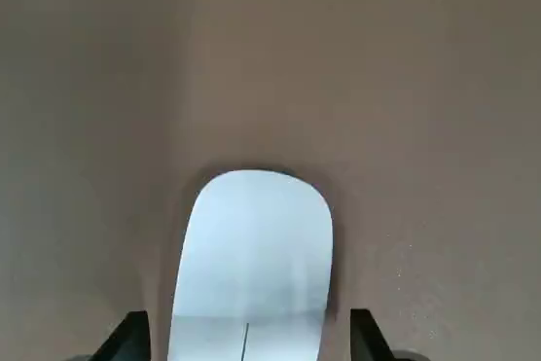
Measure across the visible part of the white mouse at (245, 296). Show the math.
Real span ≈ 5.9 cm
Endpoints: (176, 288), (325, 306)
Span in pixels = √((325 − 176)² + (306 − 288)²) = 150 px
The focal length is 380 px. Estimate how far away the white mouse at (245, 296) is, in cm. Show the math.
Distance from the camera = focal length × real span / span in pixels = 380 × 5.9 / 150 = 14.9 cm
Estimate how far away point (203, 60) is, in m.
0.16
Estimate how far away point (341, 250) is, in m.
0.17
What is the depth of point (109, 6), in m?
0.16
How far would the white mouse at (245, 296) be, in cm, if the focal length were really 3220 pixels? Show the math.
Distance from the camera = focal length × real span / span in pixels = 3220 × 5.9 / 150 = 126.7 cm
